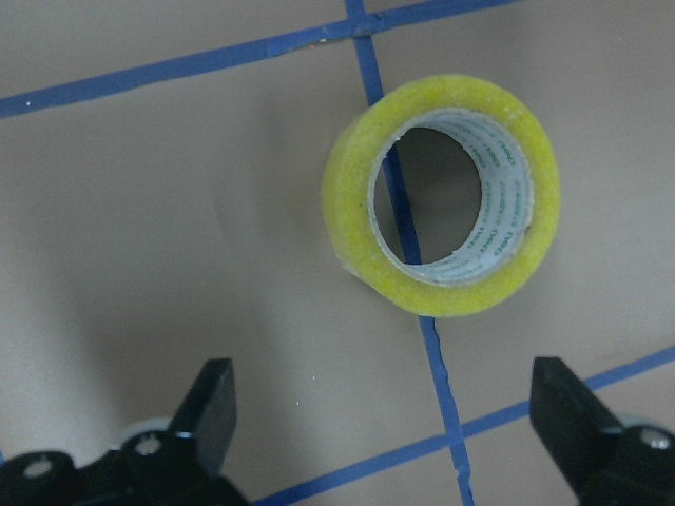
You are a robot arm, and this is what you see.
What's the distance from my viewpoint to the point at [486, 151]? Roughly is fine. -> roughly 255 millimeters
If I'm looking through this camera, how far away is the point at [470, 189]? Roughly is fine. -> roughly 280 millimeters
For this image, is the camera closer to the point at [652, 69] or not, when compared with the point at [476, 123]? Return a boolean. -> false
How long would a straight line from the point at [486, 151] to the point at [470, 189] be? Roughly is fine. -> roughly 30 millimeters
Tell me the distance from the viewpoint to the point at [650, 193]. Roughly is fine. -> roughly 305 millimeters
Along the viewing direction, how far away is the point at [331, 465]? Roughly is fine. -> roughly 289 millimeters
